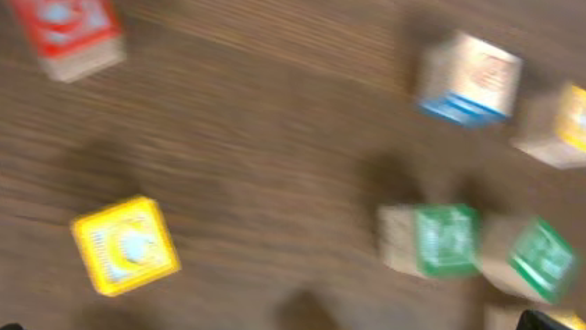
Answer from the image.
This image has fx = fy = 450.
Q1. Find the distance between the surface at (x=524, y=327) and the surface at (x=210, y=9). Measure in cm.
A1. Around 19.5cm

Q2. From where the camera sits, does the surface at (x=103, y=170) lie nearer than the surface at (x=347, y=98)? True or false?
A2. True

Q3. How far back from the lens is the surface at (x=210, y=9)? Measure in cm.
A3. Around 22.5cm

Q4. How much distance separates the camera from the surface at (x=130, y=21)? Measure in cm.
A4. Around 21.2cm

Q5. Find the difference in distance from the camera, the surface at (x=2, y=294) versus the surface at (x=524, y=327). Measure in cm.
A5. Around 9.3cm

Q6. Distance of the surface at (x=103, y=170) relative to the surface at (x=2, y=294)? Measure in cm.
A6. Around 6.7cm

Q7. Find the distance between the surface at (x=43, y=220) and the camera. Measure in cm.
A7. Around 18.9cm

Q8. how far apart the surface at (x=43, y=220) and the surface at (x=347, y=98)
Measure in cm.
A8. Around 15.9cm

